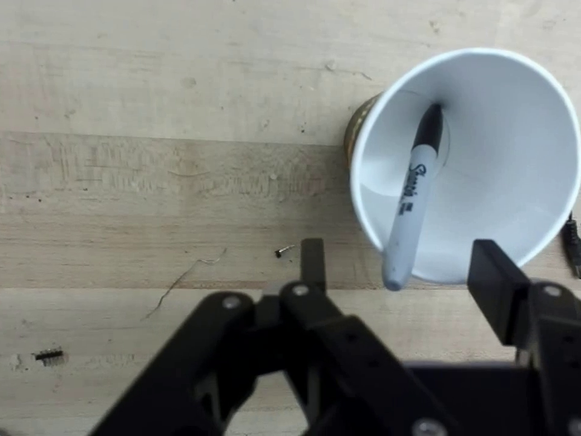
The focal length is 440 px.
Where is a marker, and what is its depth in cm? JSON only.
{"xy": [413, 194], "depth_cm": 18.2}
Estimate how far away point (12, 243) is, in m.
0.259
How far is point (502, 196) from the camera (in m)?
0.202
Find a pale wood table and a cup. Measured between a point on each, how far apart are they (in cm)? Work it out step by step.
Pale wood table: pixel (111, 236), depth ≈ 26.4 cm
Cup: pixel (525, 152), depth ≈ 18.9 cm
Gap in the image plane ≈ 21.5 cm
Depth gap = 26.4 - 18.9 = 7.5 cm
Total distance = √(gap in the image plane² + depth gap²) = √(21.5² + 7.5²) = 22.8 cm
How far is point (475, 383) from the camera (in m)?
0.091
